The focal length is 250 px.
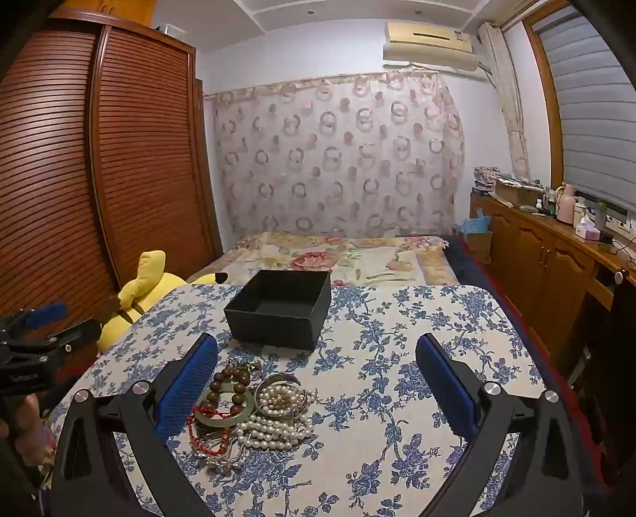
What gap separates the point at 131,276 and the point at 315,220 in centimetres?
170.0

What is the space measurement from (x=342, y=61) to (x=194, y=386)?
2460mm

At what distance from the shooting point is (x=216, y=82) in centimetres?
181.0

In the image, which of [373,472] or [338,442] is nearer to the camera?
[373,472]

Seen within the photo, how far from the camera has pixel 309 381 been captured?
27.0 centimetres

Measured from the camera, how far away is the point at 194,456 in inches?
6.77

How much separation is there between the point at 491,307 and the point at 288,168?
2084mm

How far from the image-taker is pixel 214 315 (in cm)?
41.2

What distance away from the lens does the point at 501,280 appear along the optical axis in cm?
143.2

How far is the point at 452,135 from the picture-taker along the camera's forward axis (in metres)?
1.682

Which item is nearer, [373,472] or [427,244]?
[373,472]

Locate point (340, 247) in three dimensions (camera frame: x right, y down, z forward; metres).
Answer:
(0.139, -0.126, 1.450)

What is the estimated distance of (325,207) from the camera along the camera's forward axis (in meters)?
2.196

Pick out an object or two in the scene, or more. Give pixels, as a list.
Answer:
- pearl necklace [278, 430]
- wooden sideboard [557, 255]
- pale jade bangle [223, 412]
- red cord bracelet [207, 440]
- brown wooden bead bracelet [227, 386]

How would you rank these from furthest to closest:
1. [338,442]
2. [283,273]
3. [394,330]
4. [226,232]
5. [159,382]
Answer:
[226,232] > [283,273] > [394,330] > [338,442] > [159,382]

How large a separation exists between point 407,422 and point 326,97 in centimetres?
228.5

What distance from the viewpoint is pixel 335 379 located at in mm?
268

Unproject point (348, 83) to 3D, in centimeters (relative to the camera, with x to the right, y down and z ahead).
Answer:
(27.5, -161.9, 168.6)
